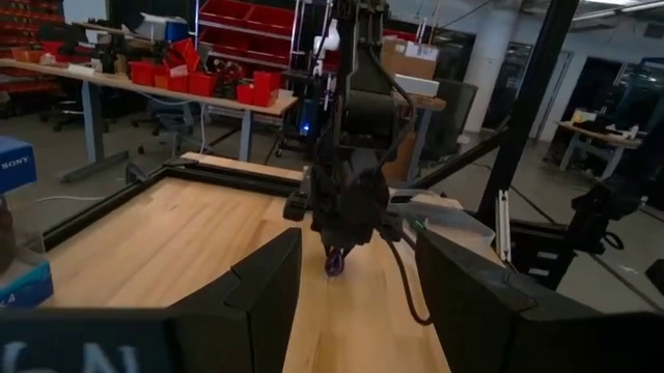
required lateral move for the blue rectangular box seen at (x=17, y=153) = left
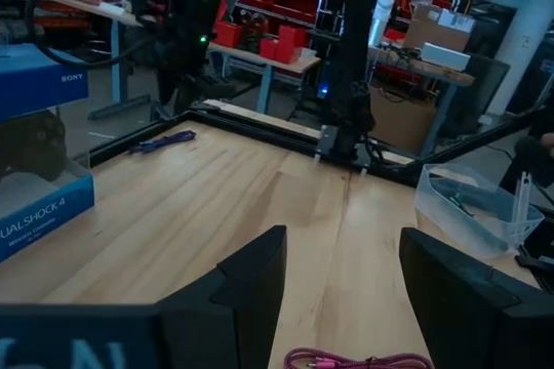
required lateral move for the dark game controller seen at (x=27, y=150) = left
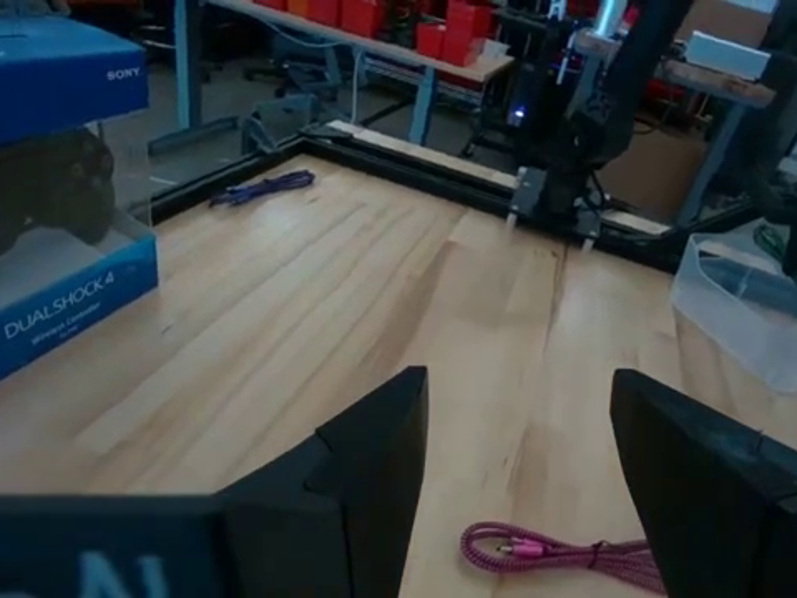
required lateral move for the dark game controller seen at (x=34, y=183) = left
